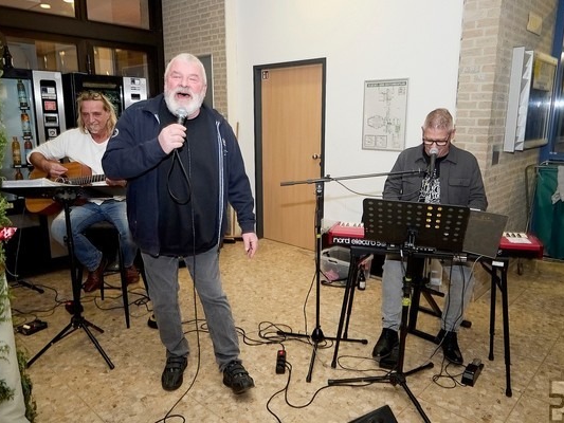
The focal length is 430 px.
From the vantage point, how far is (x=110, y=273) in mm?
3730

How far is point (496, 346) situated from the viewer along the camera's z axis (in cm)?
263

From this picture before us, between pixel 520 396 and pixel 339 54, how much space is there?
2956 millimetres

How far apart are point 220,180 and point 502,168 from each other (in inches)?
97.8

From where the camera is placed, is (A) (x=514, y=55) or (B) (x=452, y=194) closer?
(B) (x=452, y=194)

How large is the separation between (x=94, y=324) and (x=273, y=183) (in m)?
2.44

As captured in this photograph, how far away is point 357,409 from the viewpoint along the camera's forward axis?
6.69 ft

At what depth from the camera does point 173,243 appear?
2003 millimetres

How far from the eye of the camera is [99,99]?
9.99 ft

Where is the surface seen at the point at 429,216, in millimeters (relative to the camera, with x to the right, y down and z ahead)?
(610, 20, 1795)

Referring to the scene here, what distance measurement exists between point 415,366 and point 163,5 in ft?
16.0

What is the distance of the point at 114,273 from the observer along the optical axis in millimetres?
3804

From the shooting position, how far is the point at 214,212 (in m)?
2.04

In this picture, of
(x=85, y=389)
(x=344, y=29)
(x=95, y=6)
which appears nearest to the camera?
(x=85, y=389)

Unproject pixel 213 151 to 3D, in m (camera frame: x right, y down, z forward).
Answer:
(-0.32, -0.28, 2.01)

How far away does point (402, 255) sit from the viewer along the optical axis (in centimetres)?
190

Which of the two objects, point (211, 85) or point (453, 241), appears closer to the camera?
point (453, 241)

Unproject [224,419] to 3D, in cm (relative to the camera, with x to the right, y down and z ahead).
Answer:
(-26, 95, 198)

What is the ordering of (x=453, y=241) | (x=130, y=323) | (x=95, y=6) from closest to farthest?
(x=453, y=241)
(x=130, y=323)
(x=95, y=6)

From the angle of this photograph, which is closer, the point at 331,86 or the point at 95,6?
the point at 331,86

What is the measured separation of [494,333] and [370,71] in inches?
88.9

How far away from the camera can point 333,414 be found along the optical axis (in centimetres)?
201

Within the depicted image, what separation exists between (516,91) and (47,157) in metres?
3.44
